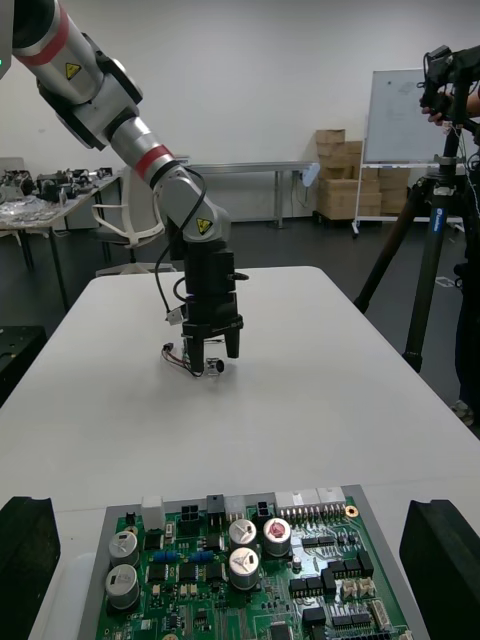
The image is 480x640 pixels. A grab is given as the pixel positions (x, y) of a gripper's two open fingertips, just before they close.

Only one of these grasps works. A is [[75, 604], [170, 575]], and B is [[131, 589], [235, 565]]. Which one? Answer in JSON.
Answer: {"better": "A", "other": "finger_hits_object"}

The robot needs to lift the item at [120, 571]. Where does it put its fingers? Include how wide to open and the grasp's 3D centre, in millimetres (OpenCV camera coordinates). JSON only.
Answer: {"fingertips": [[69, 598], [178, 586]], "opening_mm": 63, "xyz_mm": [-64, 160, 229]}

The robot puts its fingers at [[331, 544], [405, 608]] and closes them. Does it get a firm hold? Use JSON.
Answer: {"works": false, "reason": "slips"}

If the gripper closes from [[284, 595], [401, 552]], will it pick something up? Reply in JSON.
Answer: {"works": true}

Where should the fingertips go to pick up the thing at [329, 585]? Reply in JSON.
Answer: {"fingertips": [[309, 565], [387, 590]]}

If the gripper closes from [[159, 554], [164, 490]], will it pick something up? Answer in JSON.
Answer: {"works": true}

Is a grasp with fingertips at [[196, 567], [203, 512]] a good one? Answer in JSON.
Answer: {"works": false, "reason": "misses"}

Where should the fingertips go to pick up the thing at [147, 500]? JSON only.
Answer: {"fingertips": [[134, 524], [175, 520]]}

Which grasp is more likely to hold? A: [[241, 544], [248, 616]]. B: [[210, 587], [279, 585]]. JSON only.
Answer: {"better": "B", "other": "finger_hits_object"}

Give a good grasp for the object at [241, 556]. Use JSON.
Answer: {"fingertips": [[240, 610], [241, 516]]}

